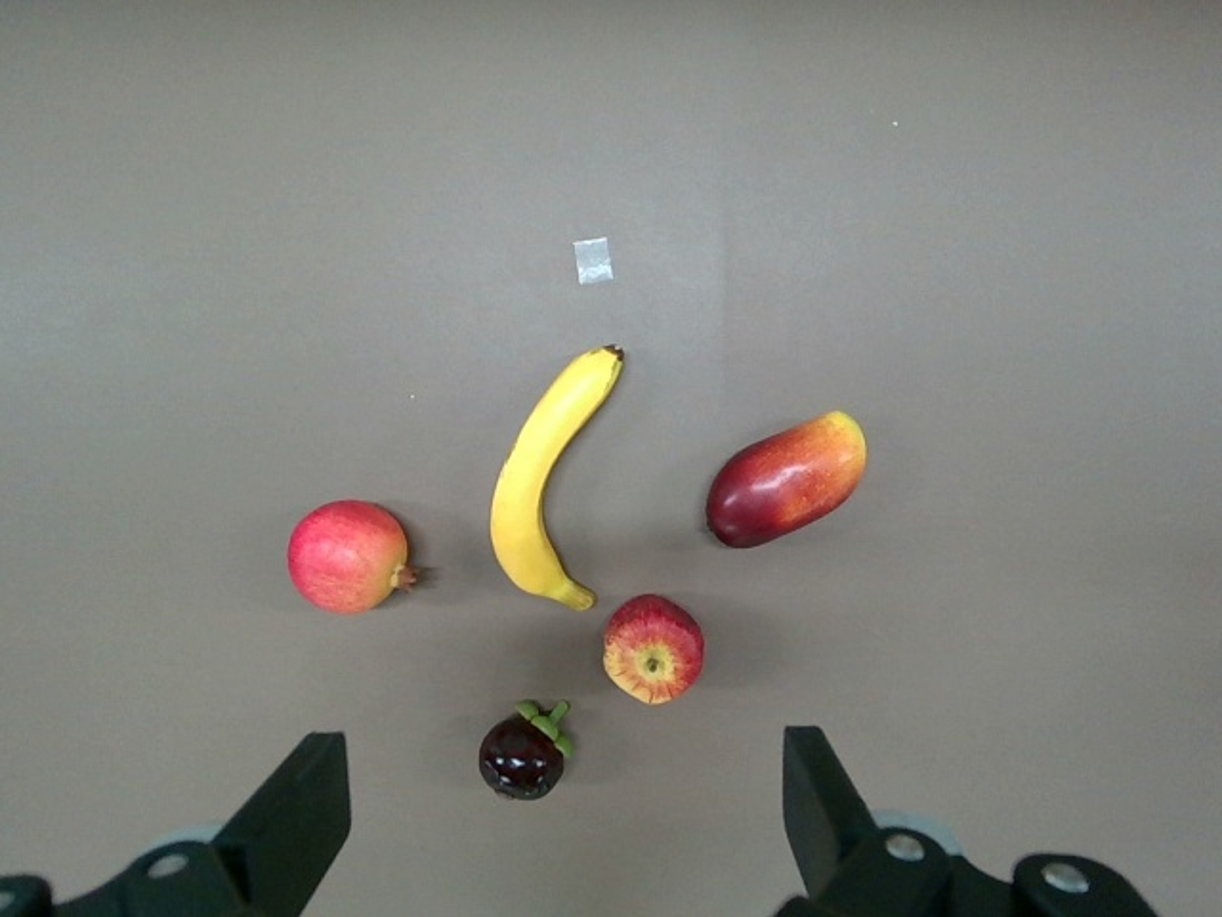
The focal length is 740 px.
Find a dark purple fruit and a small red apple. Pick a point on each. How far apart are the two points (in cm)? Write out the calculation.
Dark purple fruit: at (524, 749), depth ≈ 51.4 cm
Small red apple: at (652, 639), depth ≈ 48.5 cm
Gap across the image ≈ 12.2 cm
Depth gap = 51.4 - 48.5 = 2.9 cm
Straight-line distance = sqrt(gap across the image^2 + depth gap^2) = sqrt(12.2^2 + 2.9^2) = 12.5 cm
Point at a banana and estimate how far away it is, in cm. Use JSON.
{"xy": [524, 549], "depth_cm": 51.0}
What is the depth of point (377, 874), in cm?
57.9
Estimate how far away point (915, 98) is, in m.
0.50
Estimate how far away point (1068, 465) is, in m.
0.53
